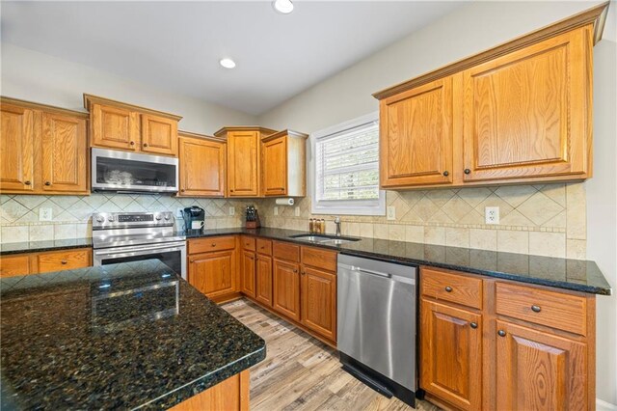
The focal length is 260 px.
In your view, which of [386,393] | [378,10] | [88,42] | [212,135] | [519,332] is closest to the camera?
[519,332]

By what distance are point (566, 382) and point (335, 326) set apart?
1.38 metres

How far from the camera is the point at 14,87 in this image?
2.50 m

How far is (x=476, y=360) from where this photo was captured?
1397 millimetres

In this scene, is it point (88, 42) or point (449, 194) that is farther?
point (88, 42)

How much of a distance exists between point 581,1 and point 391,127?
1257 mm

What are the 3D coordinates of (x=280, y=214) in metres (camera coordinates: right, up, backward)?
(-0.42, -0.13, -3.79)

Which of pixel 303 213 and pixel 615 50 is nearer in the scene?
pixel 615 50

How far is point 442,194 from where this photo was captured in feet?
6.85

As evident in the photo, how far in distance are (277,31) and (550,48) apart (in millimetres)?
1949

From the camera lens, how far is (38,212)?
2.57 m

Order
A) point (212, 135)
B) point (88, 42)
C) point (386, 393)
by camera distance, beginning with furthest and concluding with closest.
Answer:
1. point (212, 135)
2. point (88, 42)
3. point (386, 393)

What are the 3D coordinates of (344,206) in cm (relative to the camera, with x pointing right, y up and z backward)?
(41, -2, -291)

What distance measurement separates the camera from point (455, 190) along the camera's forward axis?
2.02 m

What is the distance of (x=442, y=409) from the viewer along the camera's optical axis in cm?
161

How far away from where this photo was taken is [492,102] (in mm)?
1576

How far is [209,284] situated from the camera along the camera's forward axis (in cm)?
311

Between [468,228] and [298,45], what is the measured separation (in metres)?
2.21

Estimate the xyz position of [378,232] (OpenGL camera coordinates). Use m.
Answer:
(0.68, -0.26, -2.53)

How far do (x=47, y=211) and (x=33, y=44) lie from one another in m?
1.62

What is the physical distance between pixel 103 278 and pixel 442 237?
220 cm

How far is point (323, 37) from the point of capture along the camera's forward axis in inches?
93.2
